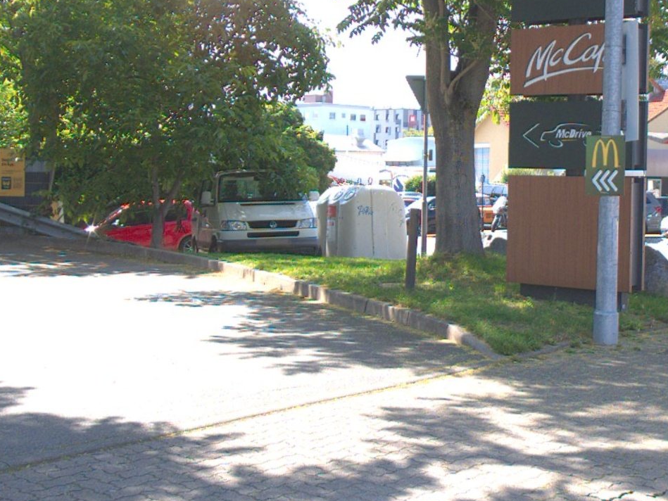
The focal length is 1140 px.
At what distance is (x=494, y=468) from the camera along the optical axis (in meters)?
5.73

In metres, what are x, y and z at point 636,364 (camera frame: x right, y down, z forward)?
(2.34, 0.85, 8.67)

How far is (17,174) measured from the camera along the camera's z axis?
21.8 m

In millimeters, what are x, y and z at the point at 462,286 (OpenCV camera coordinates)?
(1399, 369, 12263)

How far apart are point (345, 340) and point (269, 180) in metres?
11.2

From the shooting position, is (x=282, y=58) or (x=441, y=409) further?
(x=282, y=58)

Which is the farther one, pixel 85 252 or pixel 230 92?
pixel 230 92

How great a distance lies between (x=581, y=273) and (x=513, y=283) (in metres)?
1.39

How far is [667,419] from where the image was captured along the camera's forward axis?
689 centimetres

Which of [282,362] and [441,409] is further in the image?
[282,362]

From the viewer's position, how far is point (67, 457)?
5650 millimetres

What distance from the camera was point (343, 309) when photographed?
38.3ft

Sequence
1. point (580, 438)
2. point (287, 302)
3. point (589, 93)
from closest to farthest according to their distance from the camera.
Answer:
point (580, 438)
point (589, 93)
point (287, 302)

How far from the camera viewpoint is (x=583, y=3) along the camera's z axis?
439 inches

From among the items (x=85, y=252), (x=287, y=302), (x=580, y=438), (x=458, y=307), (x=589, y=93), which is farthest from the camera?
(x=85, y=252)

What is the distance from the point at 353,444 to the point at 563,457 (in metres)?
1.11

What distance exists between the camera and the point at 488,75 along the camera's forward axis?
51.4 feet

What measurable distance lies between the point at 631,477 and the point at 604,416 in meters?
1.44

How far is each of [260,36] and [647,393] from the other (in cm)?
1615

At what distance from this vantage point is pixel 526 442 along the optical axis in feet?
20.3

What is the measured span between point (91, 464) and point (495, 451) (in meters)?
2.06

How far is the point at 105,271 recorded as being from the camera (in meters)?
15.8

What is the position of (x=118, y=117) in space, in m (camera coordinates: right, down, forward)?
(-3.55, -2.10, 19.08)
